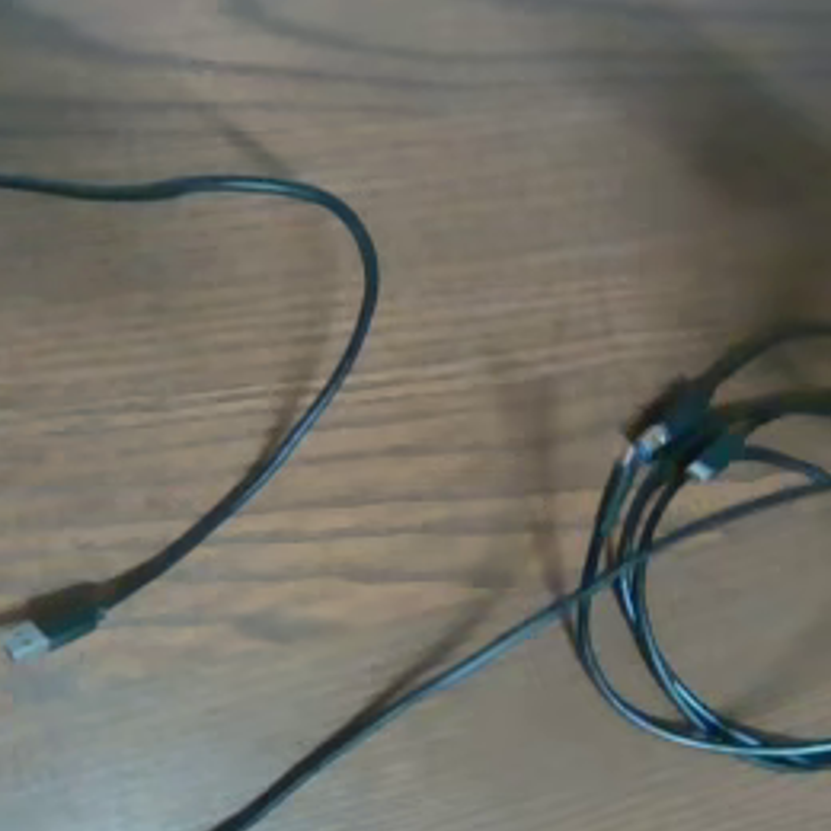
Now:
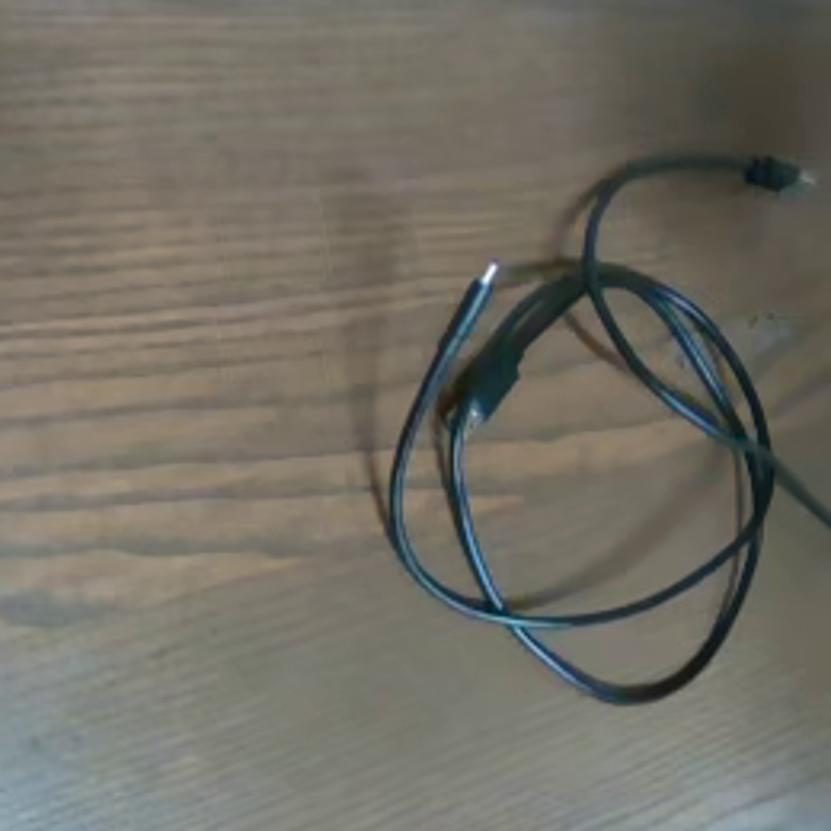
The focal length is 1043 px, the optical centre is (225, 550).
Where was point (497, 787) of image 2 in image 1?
[703, 814]
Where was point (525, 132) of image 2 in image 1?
[715, 197]
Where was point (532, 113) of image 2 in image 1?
[721, 179]
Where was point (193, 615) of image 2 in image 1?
[404, 636]
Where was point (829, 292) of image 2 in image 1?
out of view
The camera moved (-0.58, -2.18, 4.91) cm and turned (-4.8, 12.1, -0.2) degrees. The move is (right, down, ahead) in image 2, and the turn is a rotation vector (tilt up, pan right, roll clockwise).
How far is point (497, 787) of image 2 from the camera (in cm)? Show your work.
In image 1: (703, 814)
Lens distortion: small
With the camera's turn undone = (703, 814) rotated by (4.8, -12.1, 0.2) degrees = (450, 709)
Parallax in y = 709 − 787 = -78 px
Pixels from centre = 709 − 550 = 159 px
Depth = (focal length × move down − pixels from centre × move ahead) ÷ parallax = (1043 × (-2.18) − 159 × 4.91) ÷ (-78) = (-2273.74 − 780.69) ÷ (-78) = -3054.43 ÷ (-78) = 39.2 cm
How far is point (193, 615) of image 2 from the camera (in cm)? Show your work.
In image 1: (404, 636)
Lens distortion: small
With the camera's turn undone = (404, 636) rotated by (4.8, -12.1, 0.2) degrees = (181, 548)
Parallax in y = 548 − 615 = -67 px
Pixels from centre = 548 − 550 = -2 px
Depth = (focal length × move down − pixels from centre × move ahead) ÷ parallax = (1043 × (-2.18) − (-2) × 4.91) ÷ (-67) = (-2273.74 − (-9.82)) ÷ (-67) = -2263.92 ÷ (-67) = 33.8 cm
